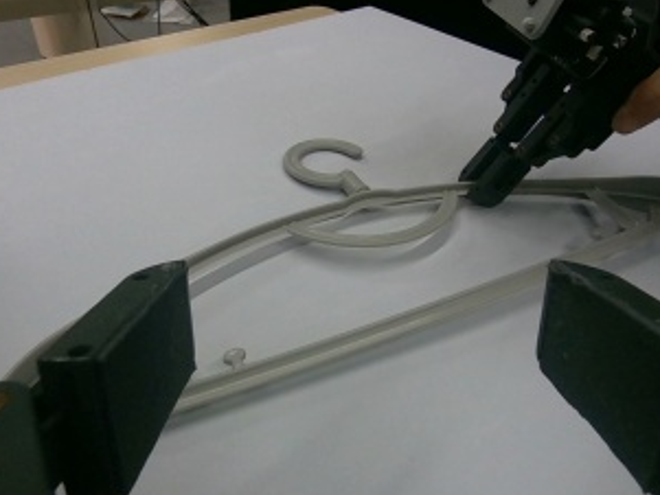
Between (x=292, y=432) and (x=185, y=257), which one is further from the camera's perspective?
(x=185, y=257)

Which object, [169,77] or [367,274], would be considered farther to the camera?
[169,77]

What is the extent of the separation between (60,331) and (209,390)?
0.256ft

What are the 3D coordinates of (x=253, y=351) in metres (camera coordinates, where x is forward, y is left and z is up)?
(0.225, 0.036, -0.049)

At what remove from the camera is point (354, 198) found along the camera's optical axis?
31.4cm

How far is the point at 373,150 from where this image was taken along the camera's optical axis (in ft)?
1.239

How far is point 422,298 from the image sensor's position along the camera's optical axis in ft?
0.865

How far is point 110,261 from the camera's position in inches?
10.14

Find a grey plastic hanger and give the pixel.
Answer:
(380, 224)

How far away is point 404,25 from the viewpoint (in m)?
0.640

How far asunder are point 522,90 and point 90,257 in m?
0.282

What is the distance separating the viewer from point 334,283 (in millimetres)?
265

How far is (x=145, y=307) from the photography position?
7.8 cm

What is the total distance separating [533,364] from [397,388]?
0.244 ft

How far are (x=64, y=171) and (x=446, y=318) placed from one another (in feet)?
0.853

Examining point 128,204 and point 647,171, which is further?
point 647,171

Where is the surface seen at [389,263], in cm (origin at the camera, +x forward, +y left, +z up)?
(28.2, -3.5, -1.0)

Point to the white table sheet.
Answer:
[86,156]

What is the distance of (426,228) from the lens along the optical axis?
11.98 inches
